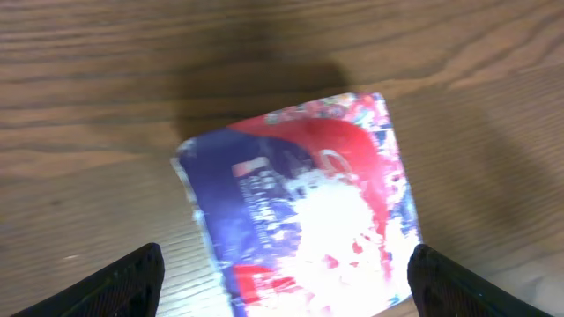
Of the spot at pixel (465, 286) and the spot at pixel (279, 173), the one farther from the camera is the spot at pixel (279, 173).
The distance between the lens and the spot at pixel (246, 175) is 6 in.
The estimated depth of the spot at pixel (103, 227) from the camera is 7 in.
